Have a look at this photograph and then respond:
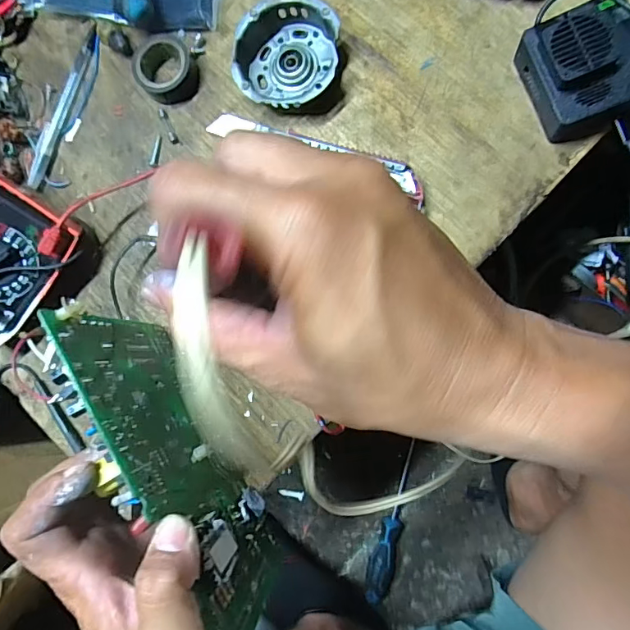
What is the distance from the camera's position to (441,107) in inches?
14.44

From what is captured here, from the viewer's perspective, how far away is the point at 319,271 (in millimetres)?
128

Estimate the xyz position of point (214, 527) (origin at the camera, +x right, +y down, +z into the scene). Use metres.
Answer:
(-0.058, 0.123, 0.276)

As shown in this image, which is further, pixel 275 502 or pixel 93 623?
pixel 275 502

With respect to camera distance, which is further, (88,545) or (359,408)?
(88,545)

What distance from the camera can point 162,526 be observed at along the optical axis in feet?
0.769

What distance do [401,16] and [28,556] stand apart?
433mm

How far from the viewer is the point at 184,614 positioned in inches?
8.54

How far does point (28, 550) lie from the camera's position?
0.759ft

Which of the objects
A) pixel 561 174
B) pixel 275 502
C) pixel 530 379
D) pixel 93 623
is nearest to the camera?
pixel 530 379

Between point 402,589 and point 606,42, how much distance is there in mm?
682

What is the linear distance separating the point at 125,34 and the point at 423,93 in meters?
0.258

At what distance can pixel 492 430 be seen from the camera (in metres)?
0.141

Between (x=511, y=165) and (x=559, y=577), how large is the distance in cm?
30.4

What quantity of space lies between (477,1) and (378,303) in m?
0.355

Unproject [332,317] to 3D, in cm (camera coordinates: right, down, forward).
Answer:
(0.5, 0.1, 13.0)

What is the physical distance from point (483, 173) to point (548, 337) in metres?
0.245

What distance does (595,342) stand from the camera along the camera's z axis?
154mm

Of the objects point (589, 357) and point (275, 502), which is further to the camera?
point (275, 502)

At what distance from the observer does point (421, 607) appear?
662 mm

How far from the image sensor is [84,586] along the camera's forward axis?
23.4 centimetres

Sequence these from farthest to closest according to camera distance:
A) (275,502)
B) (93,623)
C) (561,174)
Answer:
1. (275,502)
2. (561,174)
3. (93,623)

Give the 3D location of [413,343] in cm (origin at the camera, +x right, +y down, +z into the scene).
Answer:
(2.8, 0.8, 13.2)
